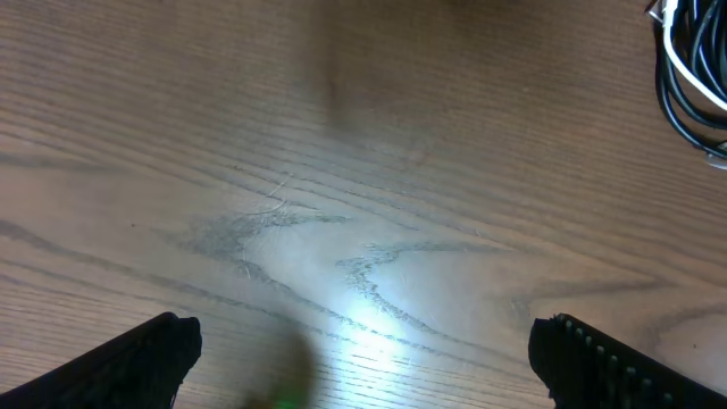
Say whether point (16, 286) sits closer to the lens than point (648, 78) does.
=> no
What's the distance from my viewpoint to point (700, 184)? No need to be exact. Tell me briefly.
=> The depth is 23 centimeters.
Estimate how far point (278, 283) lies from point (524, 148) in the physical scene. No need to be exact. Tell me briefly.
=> Around 18 centimeters, point to point.
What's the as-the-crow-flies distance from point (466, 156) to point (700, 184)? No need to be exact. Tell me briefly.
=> It comes to 15 centimeters.
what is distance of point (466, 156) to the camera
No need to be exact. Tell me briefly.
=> Maybe 22 centimeters.
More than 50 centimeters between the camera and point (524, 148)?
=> no
